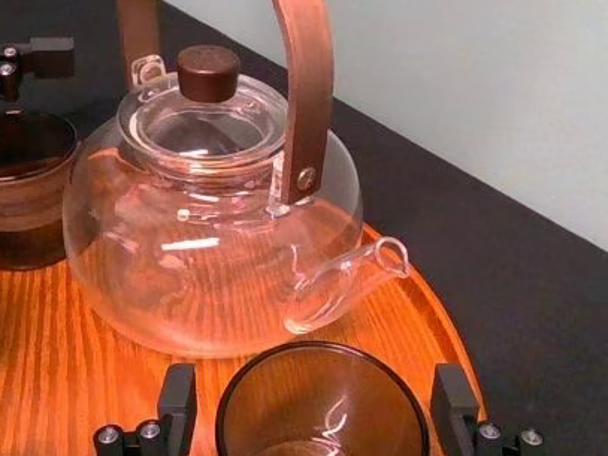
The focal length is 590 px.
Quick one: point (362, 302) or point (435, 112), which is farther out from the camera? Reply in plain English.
Looking at point (435, 112) and point (362, 302), the one further back is point (435, 112).

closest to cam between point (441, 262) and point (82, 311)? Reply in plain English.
Between point (441, 262) and point (82, 311), the lens is nearest to point (82, 311).

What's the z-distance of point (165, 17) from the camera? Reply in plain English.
The image puts point (165, 17) at a depth of 0.616 metres.

